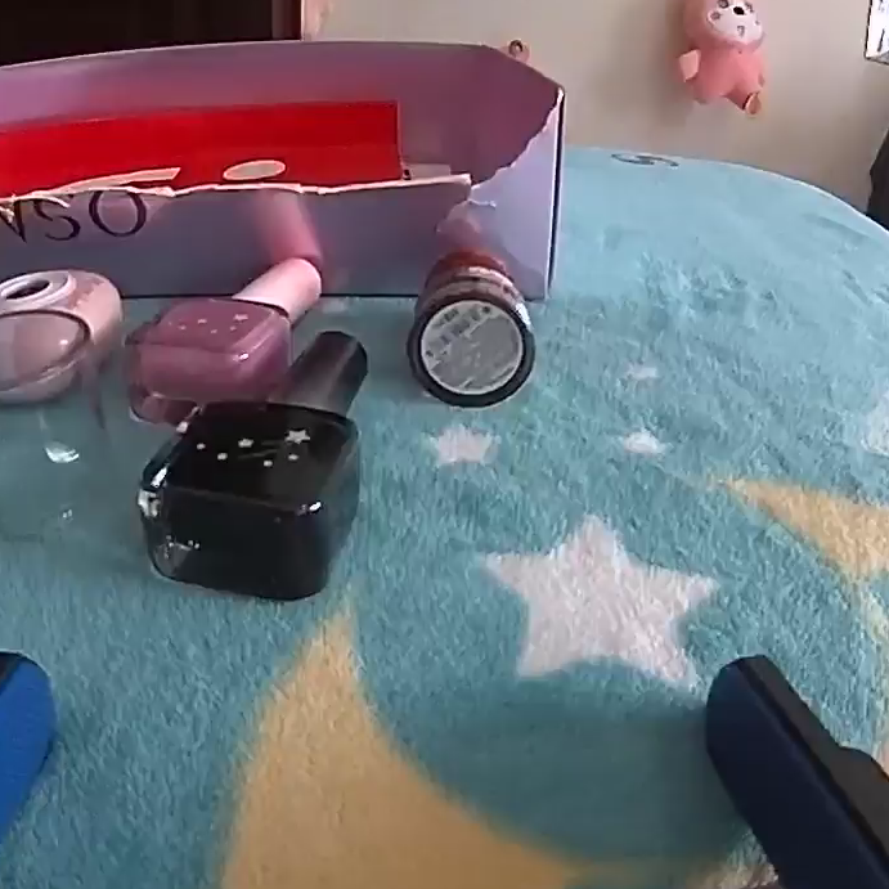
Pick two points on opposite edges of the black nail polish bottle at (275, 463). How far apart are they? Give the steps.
Physical size ≈ 3.6 cm
Opposite edges: (156, 455), (358, 469)
Size in pixels = √((358 − 156)² + (469 − 455)²) = 202 px
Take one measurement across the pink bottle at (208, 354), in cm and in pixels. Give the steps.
Physical size ≈ 4.3 cm
Opposite edges: (128, 386), (295, 321)
Size in pixels = √((295 − 128)² + (386 − 321)²) = 179 px
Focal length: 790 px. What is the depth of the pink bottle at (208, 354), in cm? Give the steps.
Depth = focal length × physical size / size in pixels = 790 × 4.3 / 179 = 19.0 cm
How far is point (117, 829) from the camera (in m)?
0.092
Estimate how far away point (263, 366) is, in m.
0.179
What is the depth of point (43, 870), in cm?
8.5
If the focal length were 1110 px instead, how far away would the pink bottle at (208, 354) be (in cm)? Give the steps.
Depth = focal length × physical size / size in pixels = 1110 × 4.3 / 179 = 26.7 cm
